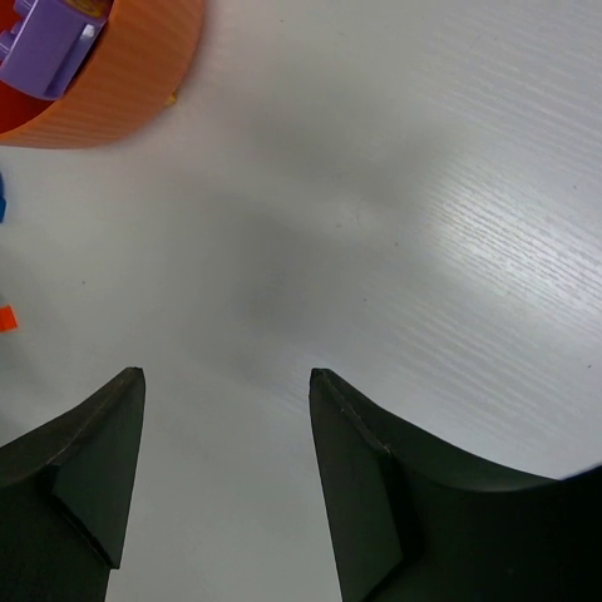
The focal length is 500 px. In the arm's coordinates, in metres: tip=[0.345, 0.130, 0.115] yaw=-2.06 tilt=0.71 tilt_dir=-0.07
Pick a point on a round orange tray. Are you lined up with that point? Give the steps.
Round orange tray: at (138, 65)
Spot straight below the gripper: (305, 299)
Error right in the image ~ -0.059 m
Error up in the image ~ 0.107 m
Image right, in the arm's axes = (cos(yaw), sin(yaw)) = (cos(-2.06), sin(-2.06)) = (-0.470, -0.883)
Image up, in the arm's axes = (-sin(yaw), cos(yaw)) = (0.883, -0.470)
Move = error right * image right + error up * image up = -0.059 * (-0.470, -0.883) + 0.107 * (0.883, -0.470) = (0.122, 0.002) m
New position = tip + move = (0.345, 0.130) + (0.122, 0.002) = (0.467, 0.132) m
Length of the move = sqrt(0.122**2 + 0.002**2) = 0.122 m
Lined up (within 0.02 m)? 0.122 >= 0.02, so no
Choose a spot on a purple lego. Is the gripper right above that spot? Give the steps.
Purple lego: at (45, 49)
Spot straight below the gripper: (305, 299)
Error right in the image ~ -0.065 m
Error up in the image ~ 0.100 m
Image right, in the arm's axes = (cos(yaw), sin(yaw)) = (cos(-2.06), sin(-2.06)) = (-0.470, -0.883)
Image up, in the arm's axes = (-sin(yaw), cos(yaw)) = (0.883, -0.470)
Move = error right * image right + error up * image up = -0.065 * (-0.470, -0.883) + 0.100 * (0.883, -0.470) = (0.119, 0.010) m
New position = tip + move = (0.345, 0.130) + (0.119, 0.010) = (0.464, 0.140) m
Length of the move = sqrt(0.119**2 + 0.010**2) = 0.119 m
Lined up (within 0.02 m)? 0.119 >= 0.02, so no
